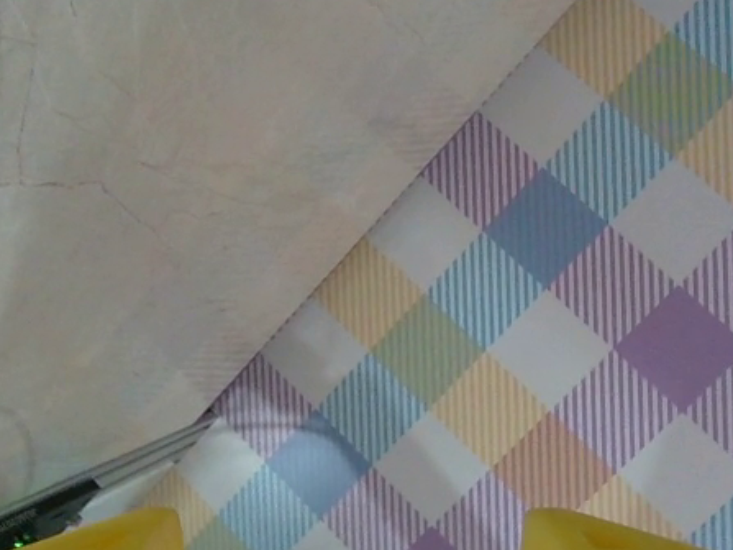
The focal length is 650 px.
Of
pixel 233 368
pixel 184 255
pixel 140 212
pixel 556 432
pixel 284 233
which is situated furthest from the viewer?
pixel 556 432

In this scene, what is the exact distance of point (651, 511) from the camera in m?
0.635

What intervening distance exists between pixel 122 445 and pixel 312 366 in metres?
0.242

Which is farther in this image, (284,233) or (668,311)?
(668,311)

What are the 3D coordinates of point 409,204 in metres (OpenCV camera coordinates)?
(0.045, -0.074, 0.690)

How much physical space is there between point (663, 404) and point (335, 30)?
51.9 centimetres

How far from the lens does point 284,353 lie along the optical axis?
714mm

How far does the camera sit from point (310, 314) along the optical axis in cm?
70.8

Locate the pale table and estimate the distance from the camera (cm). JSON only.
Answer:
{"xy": [76, 143], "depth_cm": 20.7}

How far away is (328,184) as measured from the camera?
1.427 feet

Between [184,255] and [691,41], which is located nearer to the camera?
[184,255]

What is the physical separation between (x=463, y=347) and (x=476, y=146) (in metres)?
0.209

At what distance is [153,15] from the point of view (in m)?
0.193

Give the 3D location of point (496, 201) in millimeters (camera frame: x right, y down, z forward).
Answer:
(133, -76, 673)

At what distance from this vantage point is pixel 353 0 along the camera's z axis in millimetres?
280

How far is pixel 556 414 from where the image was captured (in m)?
0.656

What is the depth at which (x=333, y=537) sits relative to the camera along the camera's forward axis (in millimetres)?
702

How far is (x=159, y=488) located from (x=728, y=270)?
2.154 feet
